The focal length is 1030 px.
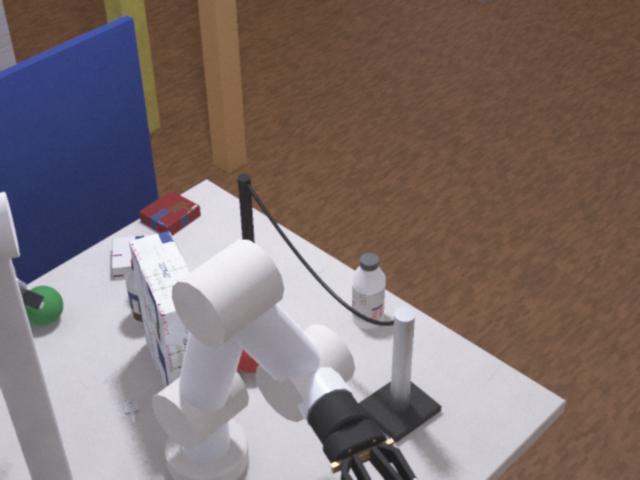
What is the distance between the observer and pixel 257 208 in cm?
292.1

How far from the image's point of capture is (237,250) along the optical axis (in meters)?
1.213

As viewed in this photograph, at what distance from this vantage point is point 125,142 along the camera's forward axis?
82.15 inches

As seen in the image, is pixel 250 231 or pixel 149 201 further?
pixel 149 201

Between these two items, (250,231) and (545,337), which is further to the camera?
(545,337)

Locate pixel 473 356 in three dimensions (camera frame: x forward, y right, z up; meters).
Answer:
(1.661, 0.247, -0.188)

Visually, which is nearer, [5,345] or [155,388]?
[5,345]

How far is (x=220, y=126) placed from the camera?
116.23 inches

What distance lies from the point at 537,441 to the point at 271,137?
134.4 cm

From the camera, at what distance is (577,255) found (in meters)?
2.754

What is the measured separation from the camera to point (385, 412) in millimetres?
1554

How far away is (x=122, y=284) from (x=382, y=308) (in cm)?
46.0

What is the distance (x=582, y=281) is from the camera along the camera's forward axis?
2676 millimetres

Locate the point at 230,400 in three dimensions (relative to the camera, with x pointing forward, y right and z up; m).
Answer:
(1.406, -0.122, -0.219)

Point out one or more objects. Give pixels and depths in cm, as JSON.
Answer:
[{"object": "bottle", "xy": [368, 291], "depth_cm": 165.5}, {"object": "ball", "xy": [49, 308], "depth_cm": 168.5}]

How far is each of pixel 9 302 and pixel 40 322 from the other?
2.347ft

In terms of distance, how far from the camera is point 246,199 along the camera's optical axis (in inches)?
65.29

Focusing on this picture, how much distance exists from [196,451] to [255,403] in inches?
6.59
